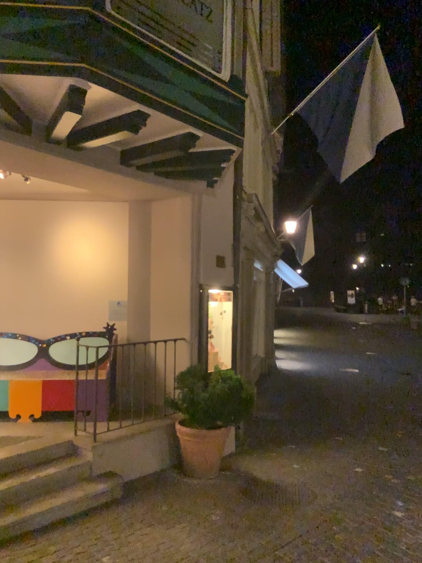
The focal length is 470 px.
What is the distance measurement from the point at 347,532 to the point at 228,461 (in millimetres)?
1551

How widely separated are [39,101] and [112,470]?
3.15 meters

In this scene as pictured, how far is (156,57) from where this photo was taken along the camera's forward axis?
344 cm

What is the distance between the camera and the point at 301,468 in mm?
4750

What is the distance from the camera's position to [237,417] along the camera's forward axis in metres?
4.72

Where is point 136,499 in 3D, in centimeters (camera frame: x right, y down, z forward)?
(-62, 189, 395)

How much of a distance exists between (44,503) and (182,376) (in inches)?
66.3

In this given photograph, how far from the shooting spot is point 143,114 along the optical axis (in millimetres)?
3482

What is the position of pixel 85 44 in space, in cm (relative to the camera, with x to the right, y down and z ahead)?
(-80, -149, 302)

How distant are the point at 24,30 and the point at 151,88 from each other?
89cm

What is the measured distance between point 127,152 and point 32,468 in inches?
108

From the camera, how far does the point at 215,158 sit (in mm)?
4441

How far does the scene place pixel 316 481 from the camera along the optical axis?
4449 millimetres

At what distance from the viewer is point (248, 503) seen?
393 centimetres

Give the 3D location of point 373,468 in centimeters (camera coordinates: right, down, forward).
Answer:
(169, 200, 486)

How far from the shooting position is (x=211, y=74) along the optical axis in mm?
3924

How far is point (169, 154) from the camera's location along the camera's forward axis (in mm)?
4160

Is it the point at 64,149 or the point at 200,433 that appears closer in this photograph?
the point at 64,149

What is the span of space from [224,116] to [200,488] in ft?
10.9
